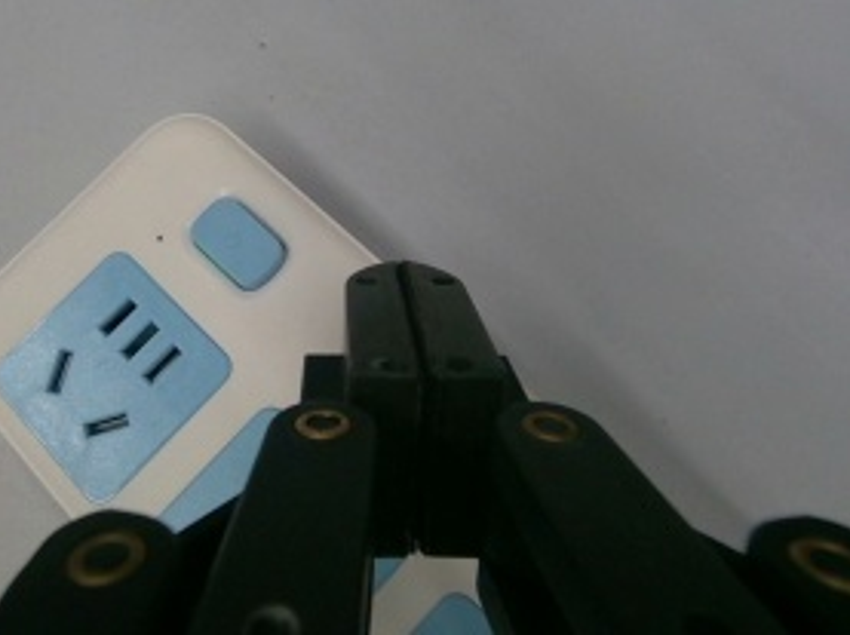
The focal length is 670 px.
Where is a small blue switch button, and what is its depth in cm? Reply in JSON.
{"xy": [237, 243], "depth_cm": 12.1}
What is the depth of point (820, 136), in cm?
14.2
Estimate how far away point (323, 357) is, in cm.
9.7
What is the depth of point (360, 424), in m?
0.070
